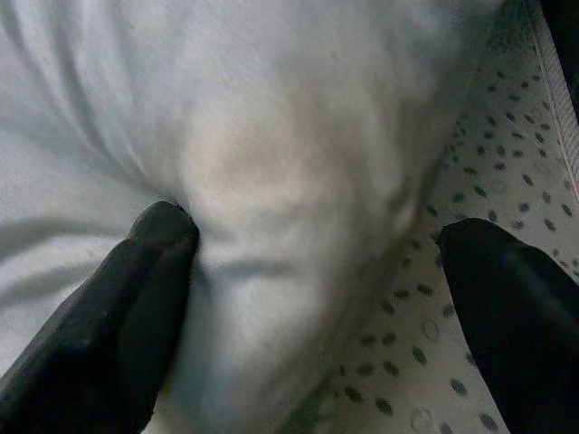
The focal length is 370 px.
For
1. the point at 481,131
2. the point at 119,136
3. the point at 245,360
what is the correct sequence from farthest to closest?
the point at 481,131, the point at 119,136, the point at 245,360

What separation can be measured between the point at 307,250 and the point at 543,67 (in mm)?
326

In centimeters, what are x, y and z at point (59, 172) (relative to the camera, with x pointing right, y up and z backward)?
(-6.6, 1.2, -10.5)

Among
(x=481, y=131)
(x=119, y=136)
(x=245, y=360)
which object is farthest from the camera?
(x=481, y=131)

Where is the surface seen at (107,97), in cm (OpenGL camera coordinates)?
(-4.6, 2.9, -9.1)

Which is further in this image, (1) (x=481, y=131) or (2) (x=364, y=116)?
(1) (x=481, y=131)

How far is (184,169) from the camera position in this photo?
0.079m

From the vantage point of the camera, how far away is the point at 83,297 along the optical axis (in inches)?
2.45

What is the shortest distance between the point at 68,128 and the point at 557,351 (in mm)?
122

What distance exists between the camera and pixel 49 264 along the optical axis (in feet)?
0.315

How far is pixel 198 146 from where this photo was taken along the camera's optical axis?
75 millimetres

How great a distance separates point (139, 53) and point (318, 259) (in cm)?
6.1

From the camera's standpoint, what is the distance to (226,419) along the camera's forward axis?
2.86 inches

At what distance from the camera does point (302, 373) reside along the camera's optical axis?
0.253 ft

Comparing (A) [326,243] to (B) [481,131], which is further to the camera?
(B) [481,131]

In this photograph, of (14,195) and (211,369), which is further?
(14,195)

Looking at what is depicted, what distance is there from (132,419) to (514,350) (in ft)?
0.232

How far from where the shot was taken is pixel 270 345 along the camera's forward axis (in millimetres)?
73

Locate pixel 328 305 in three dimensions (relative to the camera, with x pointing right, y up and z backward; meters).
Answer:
(0.008, -0.019, -0.076)

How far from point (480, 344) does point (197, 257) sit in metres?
0.065

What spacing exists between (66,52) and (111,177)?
33 mm

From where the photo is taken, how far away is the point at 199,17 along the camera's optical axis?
0.073 m

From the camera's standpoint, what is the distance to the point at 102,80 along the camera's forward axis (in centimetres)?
9.0
